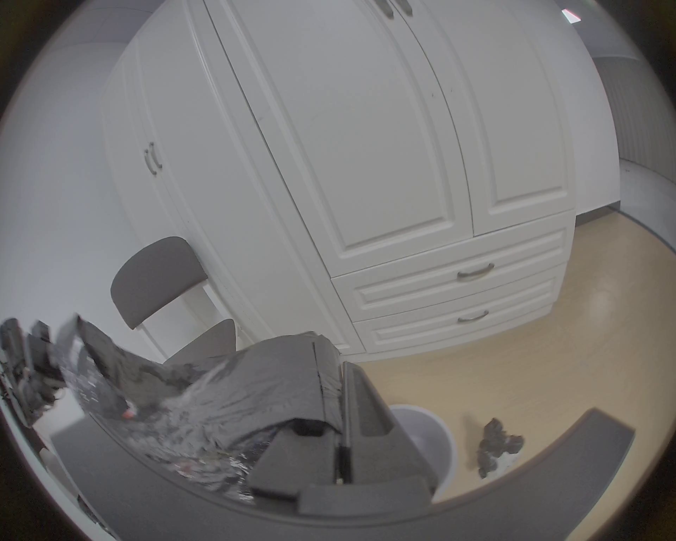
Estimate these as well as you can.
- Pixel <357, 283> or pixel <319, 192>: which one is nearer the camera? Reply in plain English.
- That's pixel <319, 192>.
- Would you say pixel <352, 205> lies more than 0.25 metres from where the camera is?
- Yes
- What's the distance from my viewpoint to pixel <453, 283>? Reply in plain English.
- Depth: 0.464 metres.
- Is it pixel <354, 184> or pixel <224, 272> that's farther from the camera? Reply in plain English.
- Pixel <224, 272> is the farther one.
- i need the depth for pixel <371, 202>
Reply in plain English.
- The depth is 0.394 metres.
